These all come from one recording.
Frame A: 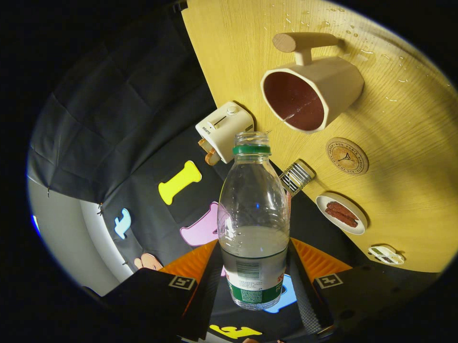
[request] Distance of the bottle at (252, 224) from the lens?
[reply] about 10 centimeters
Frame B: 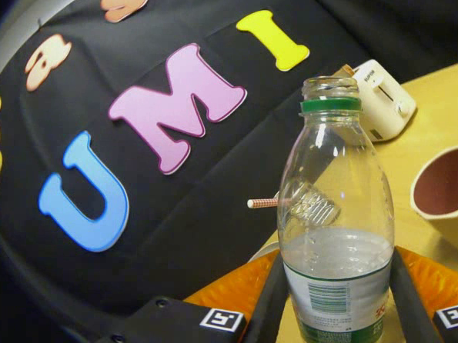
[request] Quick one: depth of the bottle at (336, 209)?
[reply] about 10 centimeters
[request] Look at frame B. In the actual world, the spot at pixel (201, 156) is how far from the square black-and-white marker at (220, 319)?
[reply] about 61 centimeters
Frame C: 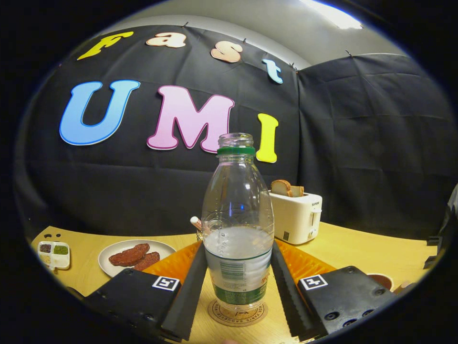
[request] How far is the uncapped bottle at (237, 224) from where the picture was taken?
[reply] about 10 centimeters
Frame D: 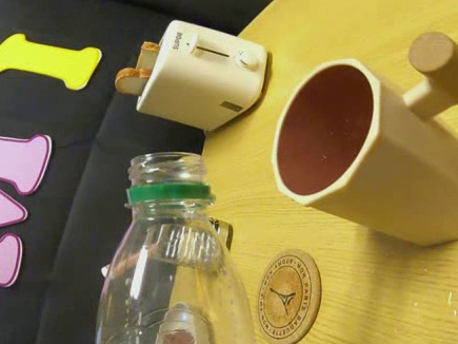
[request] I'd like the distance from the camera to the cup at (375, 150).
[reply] about 12 centimeters
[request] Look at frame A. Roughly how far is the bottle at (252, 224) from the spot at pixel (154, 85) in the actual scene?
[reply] about 93 centimeters
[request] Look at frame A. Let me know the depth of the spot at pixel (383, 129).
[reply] about 12 centimeters
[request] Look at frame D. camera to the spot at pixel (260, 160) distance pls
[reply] about 44 centimeters
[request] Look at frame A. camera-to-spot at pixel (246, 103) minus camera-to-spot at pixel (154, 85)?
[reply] about -25 centimeters
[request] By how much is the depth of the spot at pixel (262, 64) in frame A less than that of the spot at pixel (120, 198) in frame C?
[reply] 17 centimeters
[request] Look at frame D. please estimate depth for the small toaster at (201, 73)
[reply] about 44 centimeters
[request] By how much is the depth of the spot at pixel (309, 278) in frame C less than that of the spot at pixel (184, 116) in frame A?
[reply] 88 centimeters
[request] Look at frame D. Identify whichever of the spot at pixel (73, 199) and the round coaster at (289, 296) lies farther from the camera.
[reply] the spot at pixel (73, 199)
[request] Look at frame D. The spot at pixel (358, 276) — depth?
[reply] about 23 centimeters
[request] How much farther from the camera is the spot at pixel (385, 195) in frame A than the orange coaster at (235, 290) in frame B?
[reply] 7 centimeters
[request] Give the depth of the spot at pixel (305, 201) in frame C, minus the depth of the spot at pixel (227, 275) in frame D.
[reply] 26 centimeters
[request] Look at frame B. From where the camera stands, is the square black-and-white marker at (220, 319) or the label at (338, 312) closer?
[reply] the square black-and-white marker
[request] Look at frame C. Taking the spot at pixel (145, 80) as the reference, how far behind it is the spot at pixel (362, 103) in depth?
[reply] about 22 centimeters
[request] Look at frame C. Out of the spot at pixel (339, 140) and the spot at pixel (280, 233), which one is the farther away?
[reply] the spot at pixel (339, 140)
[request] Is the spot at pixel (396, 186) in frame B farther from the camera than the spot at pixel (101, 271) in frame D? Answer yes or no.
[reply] no
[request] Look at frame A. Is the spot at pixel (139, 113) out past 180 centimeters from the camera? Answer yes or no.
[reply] no
